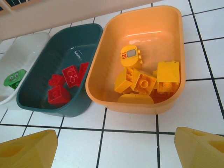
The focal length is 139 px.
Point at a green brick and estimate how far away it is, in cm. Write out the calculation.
Pixel: (14, 77)
Edge pixels: (8, 86), (19, 69)
Span in pixels = sqrt((19 - 8)**2 + (86 - 69)**2) = 20 px
Real span ~ 4.8 cm
Depth = focal length * real span / span in pixels = 139 * 4.8 / 20 = 33.4 cm
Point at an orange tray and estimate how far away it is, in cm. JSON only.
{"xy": [140, 24], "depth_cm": 34.4}
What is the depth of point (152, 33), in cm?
34.9
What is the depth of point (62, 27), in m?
0.535
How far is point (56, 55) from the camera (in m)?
0.395
